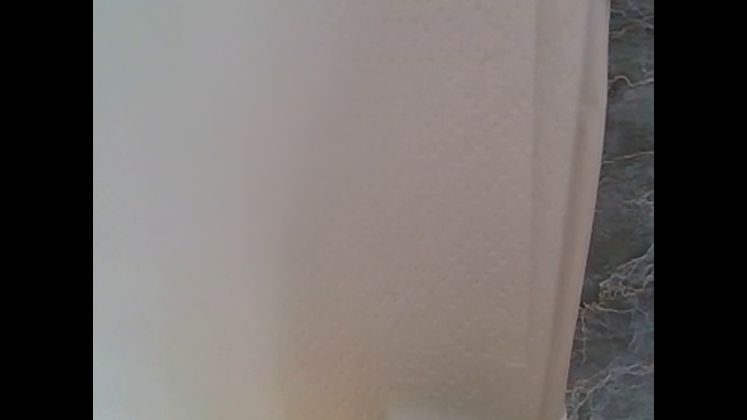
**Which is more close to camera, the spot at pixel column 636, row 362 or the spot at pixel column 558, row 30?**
The nearer one is the spot at pixel column 558, row 30.

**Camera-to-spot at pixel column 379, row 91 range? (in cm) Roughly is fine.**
About 10 centimetres.

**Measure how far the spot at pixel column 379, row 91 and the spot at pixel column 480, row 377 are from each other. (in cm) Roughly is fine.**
Around 5 centimetres, point to point.

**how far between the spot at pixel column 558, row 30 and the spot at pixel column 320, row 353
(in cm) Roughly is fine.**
approx 7 centimetres

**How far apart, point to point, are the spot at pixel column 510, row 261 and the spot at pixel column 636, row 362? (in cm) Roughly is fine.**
~6 centimetres

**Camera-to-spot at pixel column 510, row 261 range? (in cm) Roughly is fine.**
It's 10 centimetres away.

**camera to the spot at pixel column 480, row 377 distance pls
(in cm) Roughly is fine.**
Roughly 10 centimetres from the viewpoint.

